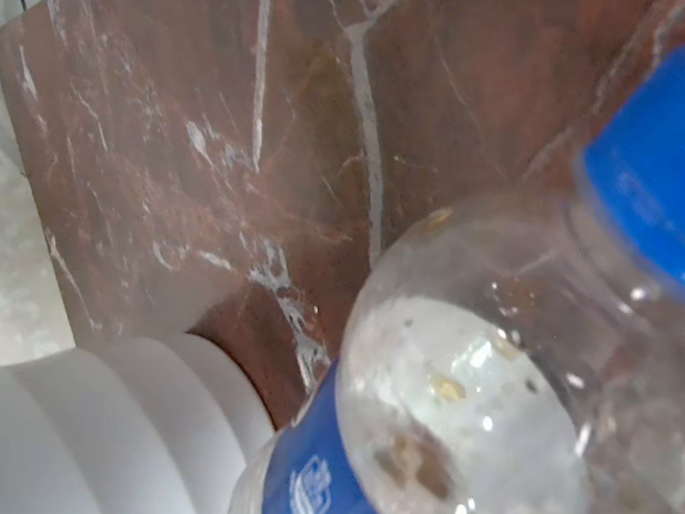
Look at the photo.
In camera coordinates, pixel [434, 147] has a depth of 13.5cm.
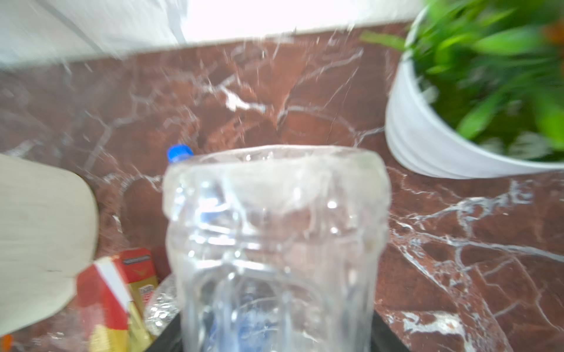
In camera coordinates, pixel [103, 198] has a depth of 31.6cm.
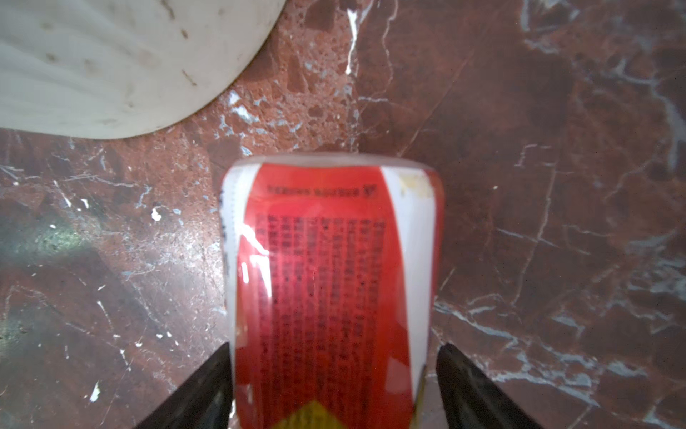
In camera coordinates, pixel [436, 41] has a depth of 11.2cm.
